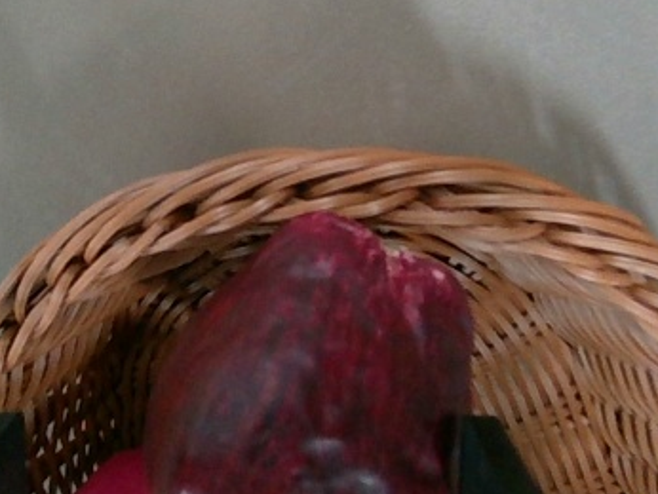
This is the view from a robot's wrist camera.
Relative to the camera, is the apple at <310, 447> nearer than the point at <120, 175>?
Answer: Yes.
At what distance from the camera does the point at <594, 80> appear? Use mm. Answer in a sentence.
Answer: Seen from the camera, the point at <594, 80> lies at a depth of 218 mm.
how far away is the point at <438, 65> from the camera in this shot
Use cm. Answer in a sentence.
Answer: Along the camera's viewing axis, the point at <438, 65> is 21.6 cm out.
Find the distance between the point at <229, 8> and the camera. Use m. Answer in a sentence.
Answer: From where the picture was taken, the point at <229, 8> is about 0.209 m away.
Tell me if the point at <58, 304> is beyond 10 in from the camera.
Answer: No.
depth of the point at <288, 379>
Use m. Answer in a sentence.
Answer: Looking through the camera, the point at <288, 379> is about 0.146 m away.
